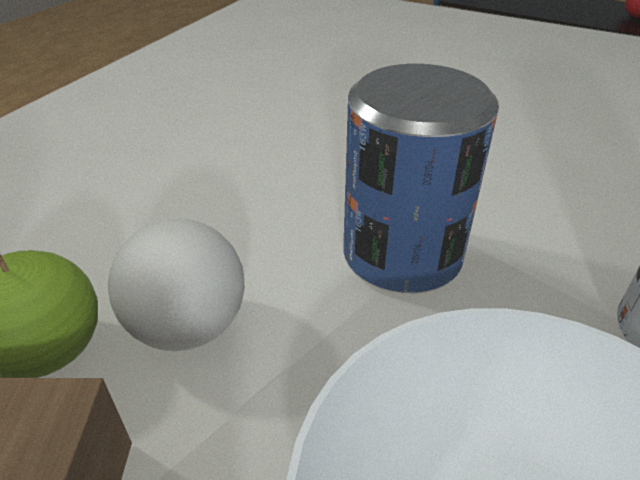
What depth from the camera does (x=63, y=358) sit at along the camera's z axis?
0.834 ft

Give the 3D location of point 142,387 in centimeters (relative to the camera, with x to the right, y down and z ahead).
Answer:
(-8.8, 7.3, 26.7)

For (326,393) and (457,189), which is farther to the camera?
(457,189)

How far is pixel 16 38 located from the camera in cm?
232.5

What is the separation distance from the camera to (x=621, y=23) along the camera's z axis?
955 mm

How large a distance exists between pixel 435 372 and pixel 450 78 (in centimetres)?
14.7

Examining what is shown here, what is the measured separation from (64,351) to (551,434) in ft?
0.74

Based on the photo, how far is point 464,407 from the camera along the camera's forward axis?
9.64 inches

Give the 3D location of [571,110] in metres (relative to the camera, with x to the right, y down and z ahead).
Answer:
(0.226, -0.117, 0.485)

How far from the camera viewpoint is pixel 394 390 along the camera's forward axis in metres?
0.24

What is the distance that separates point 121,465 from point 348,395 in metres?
0.10

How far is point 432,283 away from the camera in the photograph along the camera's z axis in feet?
1.00

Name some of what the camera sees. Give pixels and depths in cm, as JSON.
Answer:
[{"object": "can", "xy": [414, 173], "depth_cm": 25.4}]

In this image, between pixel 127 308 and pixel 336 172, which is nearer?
pixel 127 308

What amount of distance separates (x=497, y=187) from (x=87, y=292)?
28.4 centimetres

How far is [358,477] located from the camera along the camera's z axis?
0.21m

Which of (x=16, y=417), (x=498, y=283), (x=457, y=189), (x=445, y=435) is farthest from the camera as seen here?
(x=498, y=283)

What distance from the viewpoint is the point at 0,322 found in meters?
0.23
